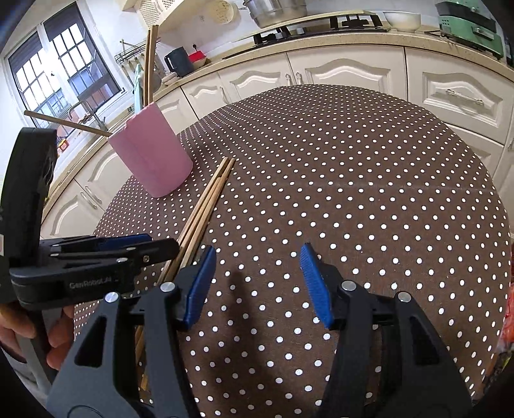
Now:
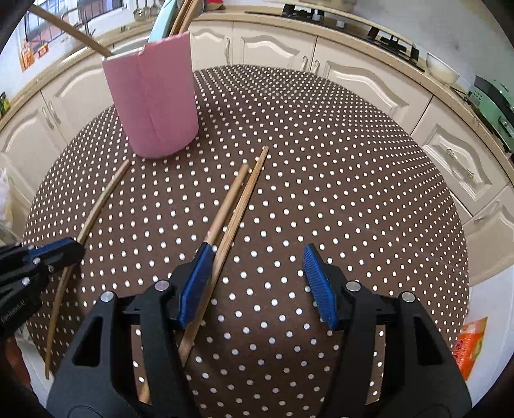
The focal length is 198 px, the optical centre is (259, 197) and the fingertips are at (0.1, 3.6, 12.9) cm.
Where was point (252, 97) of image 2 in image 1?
[237, 126]
